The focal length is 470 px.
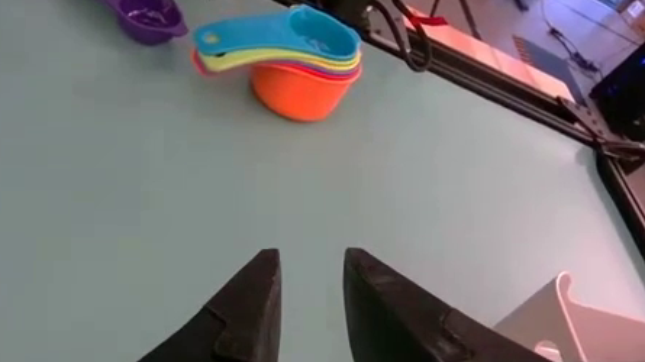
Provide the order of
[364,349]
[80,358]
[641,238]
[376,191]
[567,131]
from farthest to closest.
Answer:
1. [567,131]
2. [641,238]
3. [376,191]
4. [80,358]
5. [364,349]

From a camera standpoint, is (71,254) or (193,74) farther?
(193,74)

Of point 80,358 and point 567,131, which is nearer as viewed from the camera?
point 80,358

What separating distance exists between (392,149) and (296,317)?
0.672ft

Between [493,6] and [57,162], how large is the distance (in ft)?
12.967

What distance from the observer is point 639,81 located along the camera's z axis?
3.140 metres

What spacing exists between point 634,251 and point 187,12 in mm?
510

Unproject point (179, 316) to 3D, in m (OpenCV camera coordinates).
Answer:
(-0.078, 0.073, 0.249)

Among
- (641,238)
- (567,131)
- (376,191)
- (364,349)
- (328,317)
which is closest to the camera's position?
(364,349)

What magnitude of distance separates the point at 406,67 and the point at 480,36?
293.3 centimetres

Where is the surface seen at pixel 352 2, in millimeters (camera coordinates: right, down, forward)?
(30, -186, 503)

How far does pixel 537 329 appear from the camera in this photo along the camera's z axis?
288mm

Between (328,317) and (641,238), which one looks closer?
(328,317)

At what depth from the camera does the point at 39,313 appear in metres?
0.216

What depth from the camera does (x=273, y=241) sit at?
311 mm

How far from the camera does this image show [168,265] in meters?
0.264

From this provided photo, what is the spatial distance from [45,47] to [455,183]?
357mm

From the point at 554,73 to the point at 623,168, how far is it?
123.02 inches

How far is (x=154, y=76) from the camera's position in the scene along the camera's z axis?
356 mm

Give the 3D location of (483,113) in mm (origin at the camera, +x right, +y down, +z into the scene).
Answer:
(180, -76, 561)

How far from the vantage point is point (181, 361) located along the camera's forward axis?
0.058 metres

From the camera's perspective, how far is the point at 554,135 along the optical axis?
61.0 centimetres

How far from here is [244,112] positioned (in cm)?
37.8
